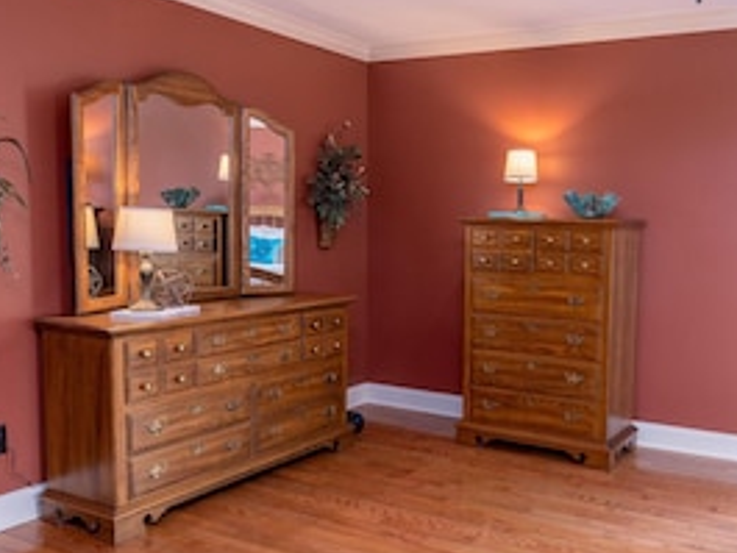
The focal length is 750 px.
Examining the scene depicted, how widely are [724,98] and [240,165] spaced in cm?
266

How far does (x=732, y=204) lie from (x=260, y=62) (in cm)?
277

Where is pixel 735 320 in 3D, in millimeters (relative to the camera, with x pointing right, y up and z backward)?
(2055, -246, -3850)

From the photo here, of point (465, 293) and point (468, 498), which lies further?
point (465, 293)

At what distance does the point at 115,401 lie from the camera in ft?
10.4

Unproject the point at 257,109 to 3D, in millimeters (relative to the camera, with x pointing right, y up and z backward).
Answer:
(-575, 938, -4376)

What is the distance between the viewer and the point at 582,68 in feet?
14.1

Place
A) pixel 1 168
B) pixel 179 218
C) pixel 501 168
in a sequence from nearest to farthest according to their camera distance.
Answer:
pixel 1 168
pixel 179 218
pixel 501 168

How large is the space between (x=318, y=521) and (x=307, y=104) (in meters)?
2.57

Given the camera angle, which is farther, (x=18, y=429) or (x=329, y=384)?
(x=329, y=384)

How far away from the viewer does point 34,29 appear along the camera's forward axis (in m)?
3.44

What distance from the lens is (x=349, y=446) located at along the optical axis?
4.37 meters

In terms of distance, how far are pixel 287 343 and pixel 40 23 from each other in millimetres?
1765

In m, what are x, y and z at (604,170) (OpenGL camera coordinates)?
(1.43, 0.63, -4.25)

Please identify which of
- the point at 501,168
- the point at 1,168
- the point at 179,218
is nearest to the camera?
the point at 1,168

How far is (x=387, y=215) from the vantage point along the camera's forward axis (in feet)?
17.1

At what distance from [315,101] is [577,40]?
5.44ft

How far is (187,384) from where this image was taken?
3423 mm

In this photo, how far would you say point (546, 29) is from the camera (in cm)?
435

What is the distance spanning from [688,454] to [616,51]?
7.78 ft

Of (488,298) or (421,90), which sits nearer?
(488,298)

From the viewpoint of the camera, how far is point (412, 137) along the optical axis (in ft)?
16.5

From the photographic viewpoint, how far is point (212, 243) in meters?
4.15
